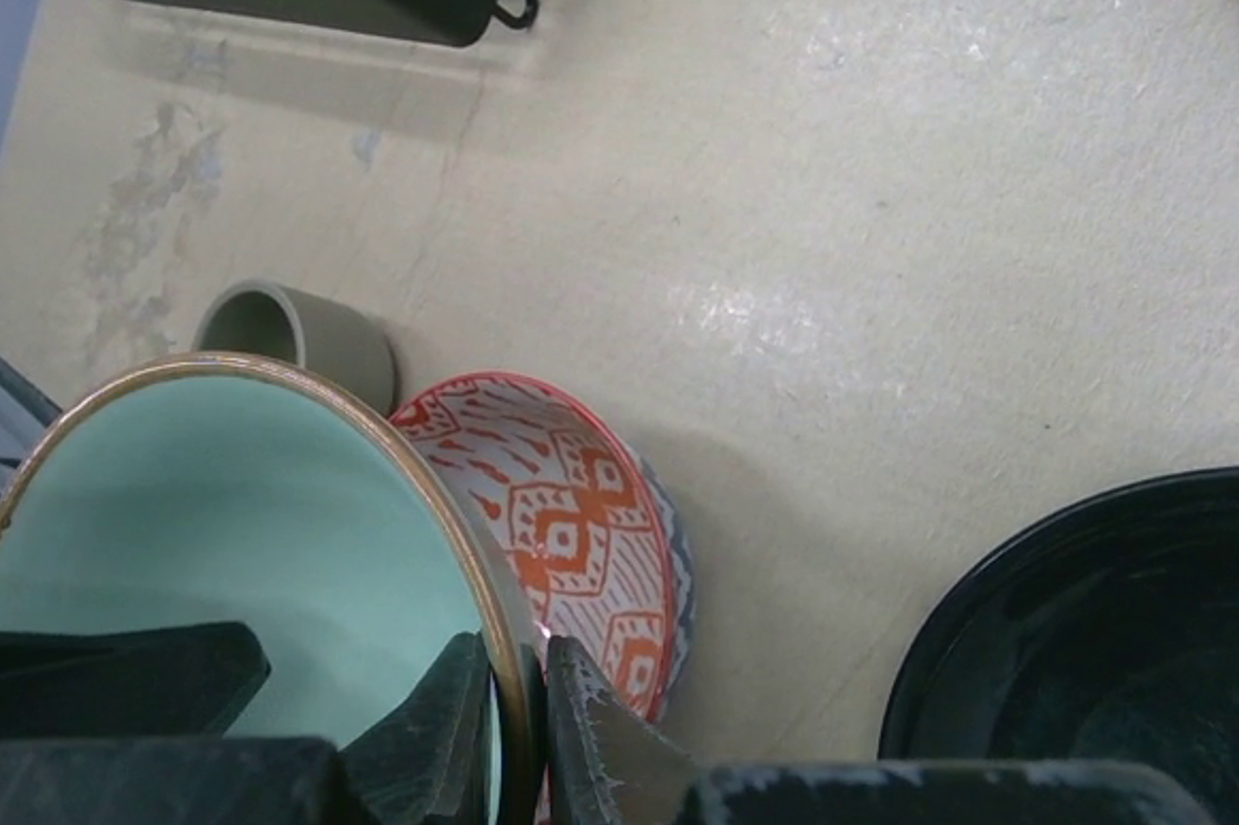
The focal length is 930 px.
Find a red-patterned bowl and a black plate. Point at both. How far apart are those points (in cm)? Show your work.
Red-patterned bowl: pixel (534, 465), depth ≈ 28.3 cm
Black plate: pixel (1180, 632), depth ≈ 19.4 cm
Difference in the image plane ≈ 14.0 cm
Depth difference = 28.3 - 19.4 = 8.9 cm
Total distance = √(difference in the image plane² + depth difference²) = √(14.0² + 8.9²) = 16.6 cm
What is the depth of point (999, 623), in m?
0.207
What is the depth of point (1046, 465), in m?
0.216
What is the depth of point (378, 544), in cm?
16.9
